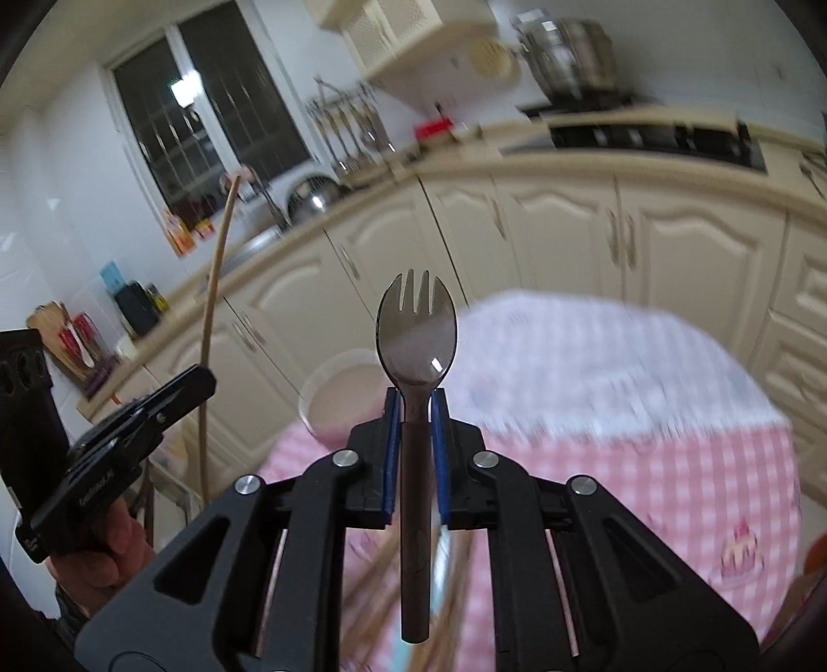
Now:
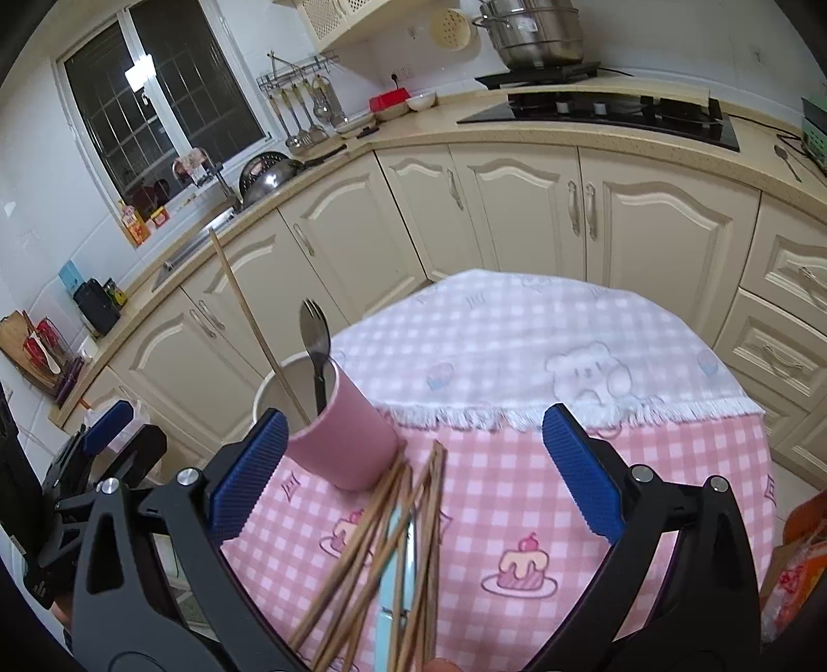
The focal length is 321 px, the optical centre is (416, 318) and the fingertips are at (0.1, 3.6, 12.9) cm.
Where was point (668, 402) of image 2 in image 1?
[699, 414]
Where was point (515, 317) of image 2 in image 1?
[555, 335]
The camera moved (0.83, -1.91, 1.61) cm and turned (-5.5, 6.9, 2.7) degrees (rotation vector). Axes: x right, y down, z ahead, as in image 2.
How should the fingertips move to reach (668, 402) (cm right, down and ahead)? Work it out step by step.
Match in image 1: (699, 414)
Lens distortion: too large to triangulate
Depth: about 20.4 cm
Right of the camera: about 21.6 cm
Down from the camera: about 7.2 cm
From the fingertips = (right, down, depth) - fingertips = (21.6, 7.2, 20.4) - (0.1, 3.6, 12.9) = (21.5, 3.6, 7.5) cm
If I closed now, would that point be between the fingertips? no
